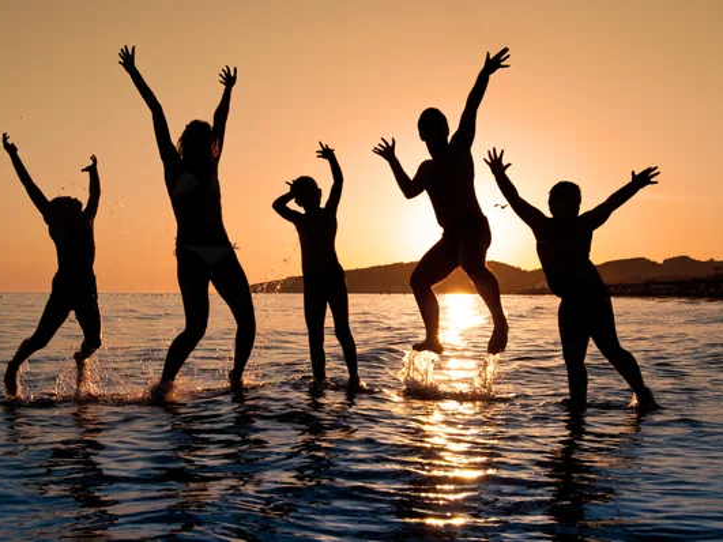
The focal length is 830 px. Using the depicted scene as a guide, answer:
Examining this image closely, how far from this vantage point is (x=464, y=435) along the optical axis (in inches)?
292

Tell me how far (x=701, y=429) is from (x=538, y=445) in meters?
2.01

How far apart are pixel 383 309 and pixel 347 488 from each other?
4917 centimetres

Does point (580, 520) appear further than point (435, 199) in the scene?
No

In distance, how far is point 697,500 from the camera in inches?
208

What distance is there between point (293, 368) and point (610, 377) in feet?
16.5

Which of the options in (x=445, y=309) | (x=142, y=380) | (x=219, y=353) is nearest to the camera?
(x=142, y=380)

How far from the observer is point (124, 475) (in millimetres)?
5780

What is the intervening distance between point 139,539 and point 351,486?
1582 mm

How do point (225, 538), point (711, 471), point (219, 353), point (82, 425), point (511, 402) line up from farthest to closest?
point (219, 353)
point (511, 402)
point (82, 425)
point (711, 471)
point (225, 538)

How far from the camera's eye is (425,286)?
10059 mm

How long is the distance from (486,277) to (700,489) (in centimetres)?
446

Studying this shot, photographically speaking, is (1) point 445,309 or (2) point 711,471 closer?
(2) point 711,471

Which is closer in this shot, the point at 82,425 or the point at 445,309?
the point at 82,425

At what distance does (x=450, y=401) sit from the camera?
389 inches

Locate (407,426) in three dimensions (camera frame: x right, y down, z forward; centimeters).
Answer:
(44, 148, 786)

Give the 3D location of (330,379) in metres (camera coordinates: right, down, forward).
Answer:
(-0.44, 1.51, 11.58)

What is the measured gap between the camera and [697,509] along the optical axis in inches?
199

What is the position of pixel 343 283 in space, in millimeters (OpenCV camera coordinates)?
(-221, 162, 10380)

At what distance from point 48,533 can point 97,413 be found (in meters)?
4.39

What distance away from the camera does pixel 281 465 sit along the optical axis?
6119 millimetres

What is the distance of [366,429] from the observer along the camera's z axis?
7629 millimetres

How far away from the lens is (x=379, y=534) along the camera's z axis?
447 centimetres
